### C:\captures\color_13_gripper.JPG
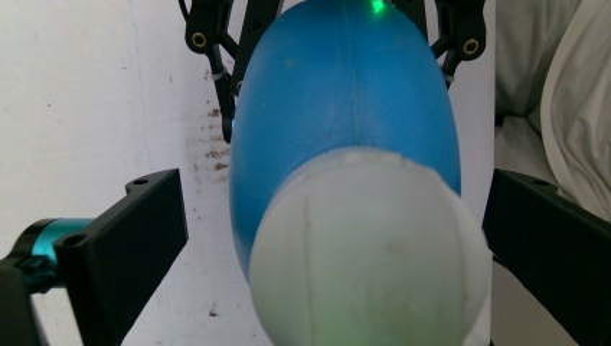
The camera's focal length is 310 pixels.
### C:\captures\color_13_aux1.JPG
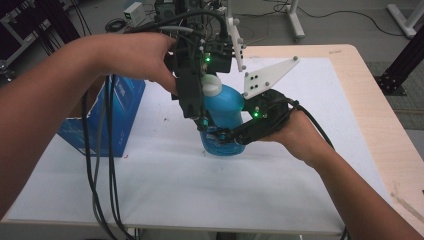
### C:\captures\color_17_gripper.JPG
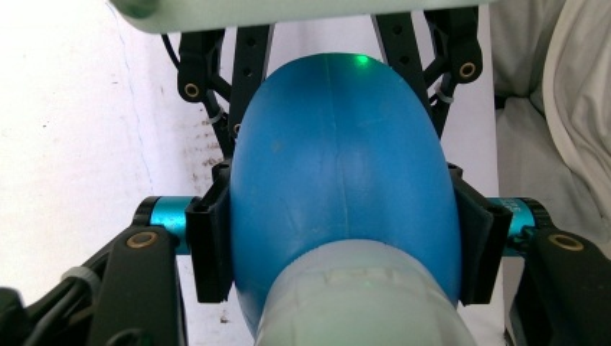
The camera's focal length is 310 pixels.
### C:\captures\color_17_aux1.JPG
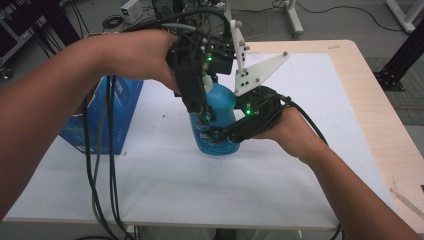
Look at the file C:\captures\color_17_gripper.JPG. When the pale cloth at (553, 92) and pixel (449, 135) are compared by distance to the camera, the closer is pixel (449, 135).
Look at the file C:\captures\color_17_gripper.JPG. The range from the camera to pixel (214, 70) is 0.124 m.
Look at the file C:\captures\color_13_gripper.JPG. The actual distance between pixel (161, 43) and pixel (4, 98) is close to 0.139 m.
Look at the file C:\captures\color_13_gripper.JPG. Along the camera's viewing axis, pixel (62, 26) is 0.256 m out.
